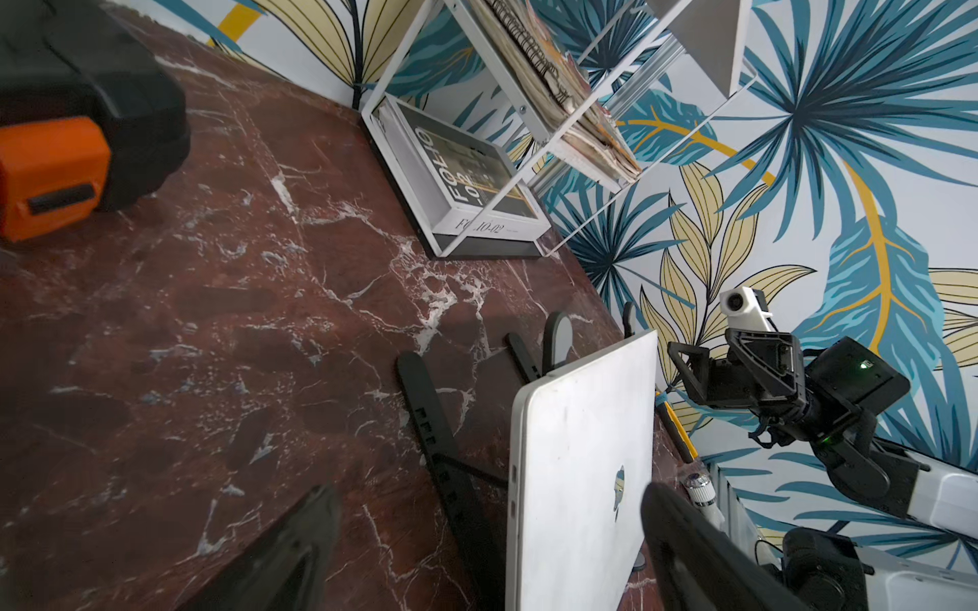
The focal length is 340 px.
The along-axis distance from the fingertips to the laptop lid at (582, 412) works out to 86 millimeters.
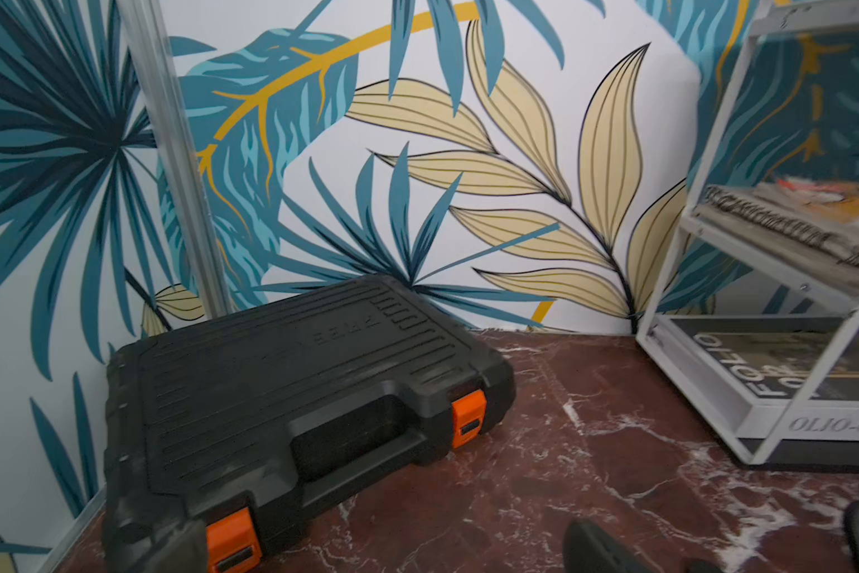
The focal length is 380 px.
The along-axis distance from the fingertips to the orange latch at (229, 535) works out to 109 millimeters.
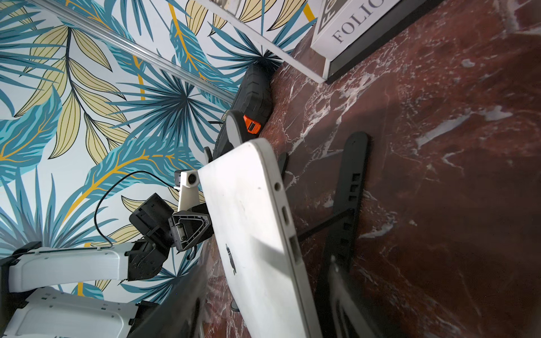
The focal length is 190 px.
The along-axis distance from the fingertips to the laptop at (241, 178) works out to 31 millimeters.
